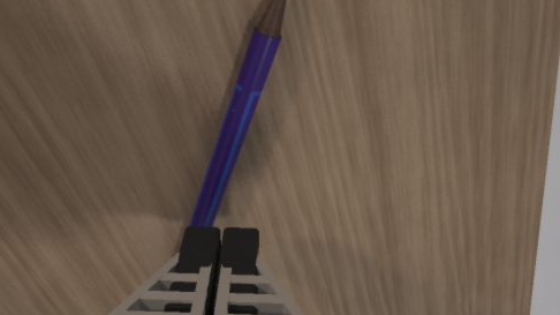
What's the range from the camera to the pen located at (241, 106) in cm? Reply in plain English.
The range from the camera to the pen located at (241, 106) is 11.6 cm.
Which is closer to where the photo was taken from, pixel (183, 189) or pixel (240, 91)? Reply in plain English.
Of pixel (183, 189) and pixel (240, 91), the camera is closer to pixel (240, 91).
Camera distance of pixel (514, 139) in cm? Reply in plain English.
Pixel (514, 139) lies at roughly 14.7 cm from the camera.
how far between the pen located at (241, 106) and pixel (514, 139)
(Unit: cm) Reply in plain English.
Measured in 3D, the distance from the pen located at (241, 106) to pixel (514, 139) is 8.8 cm.
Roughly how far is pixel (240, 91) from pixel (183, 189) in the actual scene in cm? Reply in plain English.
As the crow flies, pixel (240, 91) to pixel (183, 189) is 3.9 cm.
